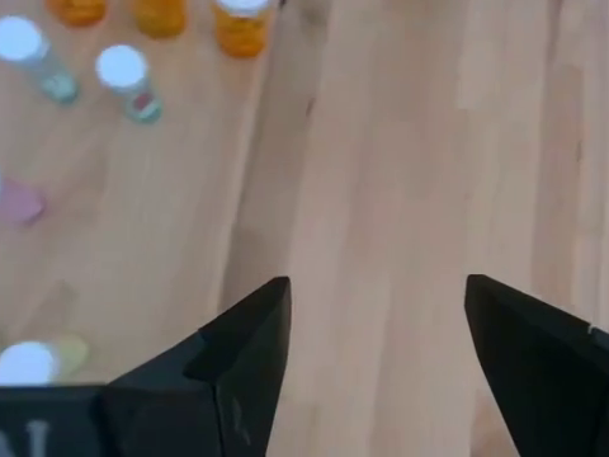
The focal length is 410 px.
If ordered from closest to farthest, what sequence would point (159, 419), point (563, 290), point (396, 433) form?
point (159, 419)
point (396, 433)
point (563, 290)

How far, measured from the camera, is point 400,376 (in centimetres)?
35.2

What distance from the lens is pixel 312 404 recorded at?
0.339 meters

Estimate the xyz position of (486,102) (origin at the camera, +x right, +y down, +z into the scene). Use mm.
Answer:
(187, -129, 403)

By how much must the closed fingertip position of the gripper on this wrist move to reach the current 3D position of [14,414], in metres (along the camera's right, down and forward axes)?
(-0.044, -0.002, -0.072)

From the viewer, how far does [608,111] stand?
0.422 m

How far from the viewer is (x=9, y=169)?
11.56 inches

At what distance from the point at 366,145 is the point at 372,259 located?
0.106 meters

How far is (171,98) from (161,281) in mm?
136

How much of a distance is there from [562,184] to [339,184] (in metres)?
0.237

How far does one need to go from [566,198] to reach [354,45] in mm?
266

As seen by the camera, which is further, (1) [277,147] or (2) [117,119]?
(1) [277,147]

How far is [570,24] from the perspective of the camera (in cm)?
43.3

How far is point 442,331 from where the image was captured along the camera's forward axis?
362 mm

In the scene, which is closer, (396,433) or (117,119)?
(117,119)

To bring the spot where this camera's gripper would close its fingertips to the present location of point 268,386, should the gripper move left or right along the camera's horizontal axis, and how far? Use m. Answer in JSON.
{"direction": "left", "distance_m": 0.028}

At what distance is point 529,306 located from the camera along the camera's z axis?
8.3 centimetres

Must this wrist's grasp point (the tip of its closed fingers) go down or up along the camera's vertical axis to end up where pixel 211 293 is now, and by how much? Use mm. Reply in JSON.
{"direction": "down", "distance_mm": 29}

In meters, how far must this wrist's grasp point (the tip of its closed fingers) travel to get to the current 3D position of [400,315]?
0.267

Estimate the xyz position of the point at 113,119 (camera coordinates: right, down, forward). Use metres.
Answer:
(-0.137, -0.079, 0.308)

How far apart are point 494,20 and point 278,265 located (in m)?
0.346

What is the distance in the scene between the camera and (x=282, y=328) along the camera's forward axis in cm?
10.1

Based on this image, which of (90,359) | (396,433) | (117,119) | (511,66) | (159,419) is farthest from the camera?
(511,66)

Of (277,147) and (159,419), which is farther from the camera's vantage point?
(277,147)

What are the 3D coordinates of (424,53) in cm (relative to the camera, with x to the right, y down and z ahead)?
(12.1, -17.6, 40.2)

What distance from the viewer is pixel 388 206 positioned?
37.3cm

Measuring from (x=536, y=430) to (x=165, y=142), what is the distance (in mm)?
296
